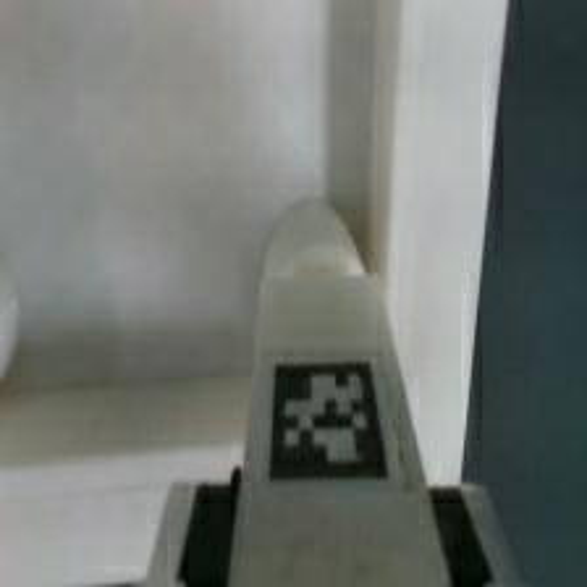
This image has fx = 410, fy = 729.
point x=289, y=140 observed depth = 5.3 inches
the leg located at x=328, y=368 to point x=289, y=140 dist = 2.6 inches
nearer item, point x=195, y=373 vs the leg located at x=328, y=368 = The leg located at x=328, y=368
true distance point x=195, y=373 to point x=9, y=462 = 2.2 inches
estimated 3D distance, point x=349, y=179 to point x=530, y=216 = 2.6 inches
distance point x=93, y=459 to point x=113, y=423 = 0.4 inches
